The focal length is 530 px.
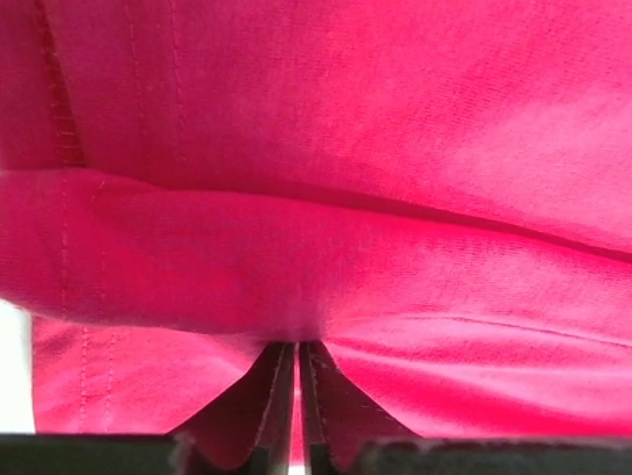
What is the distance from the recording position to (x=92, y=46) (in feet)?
0.304

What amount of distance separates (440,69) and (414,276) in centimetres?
4.4

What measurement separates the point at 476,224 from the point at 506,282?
15 millimetres

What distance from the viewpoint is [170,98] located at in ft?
0.327

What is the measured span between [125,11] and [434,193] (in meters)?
0.066

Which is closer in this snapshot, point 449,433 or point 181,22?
point 181,22

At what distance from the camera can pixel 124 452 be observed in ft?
0.121

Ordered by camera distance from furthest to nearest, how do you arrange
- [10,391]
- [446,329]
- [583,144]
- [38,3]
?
1. [10,391]
2. [446,329]
3. [583,144]
4. [38,3]

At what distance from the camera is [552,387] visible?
0.563ft

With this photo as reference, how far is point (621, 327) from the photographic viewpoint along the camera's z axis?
0.136 metres

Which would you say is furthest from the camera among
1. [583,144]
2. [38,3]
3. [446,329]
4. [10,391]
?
[10,391]

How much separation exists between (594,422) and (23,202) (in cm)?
18.1

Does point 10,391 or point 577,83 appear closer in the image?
point 577,83

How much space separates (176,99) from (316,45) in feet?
0.087

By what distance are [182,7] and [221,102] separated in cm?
1.7

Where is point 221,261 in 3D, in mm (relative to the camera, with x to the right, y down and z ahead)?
(-20, 5, 116)

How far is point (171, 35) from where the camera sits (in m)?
0.092

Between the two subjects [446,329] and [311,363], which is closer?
[311,363]

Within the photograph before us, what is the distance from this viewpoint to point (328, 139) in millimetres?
105

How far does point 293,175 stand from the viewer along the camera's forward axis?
11.1 centimetres

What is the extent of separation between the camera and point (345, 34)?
9.2cm

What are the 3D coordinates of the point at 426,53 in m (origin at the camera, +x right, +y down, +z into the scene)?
(0.018, -0.030, 0.095)

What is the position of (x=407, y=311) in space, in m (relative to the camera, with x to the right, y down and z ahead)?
(0.021, 0.017, 0.127)
